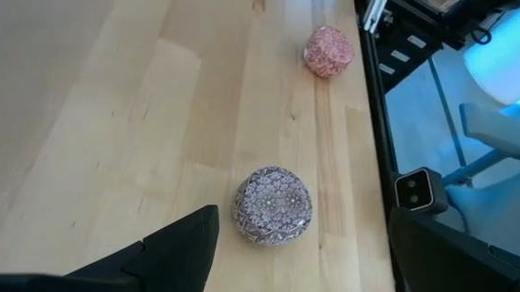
For the pink puck @ (x=329, y=51) and the purple patterned puck @ (x=271, y=205), whose distance to the camera is larger?
(A) the purple patterned puck
(B) the pink puck
Answer: (B)
Measured side to side, is the pink puck @ (x=329, y=51) larger than 4 inches?
(A) Yes
(B) No
Answer: (B)
How wide is the purple patterned puck @ (x=271, y=205), so I know how far to open the claw?
(A) 2.6 inches
(B) 4.5 inches
(C) 8.0 inches
Answer: (A)
How far apart, point to point, are the purple patterned puck @ (x=271, y=205) and the pink puck @ (x=329, y=51)?
(A) 9.0 inches
(B) 5.2 inches
Answer: (A)
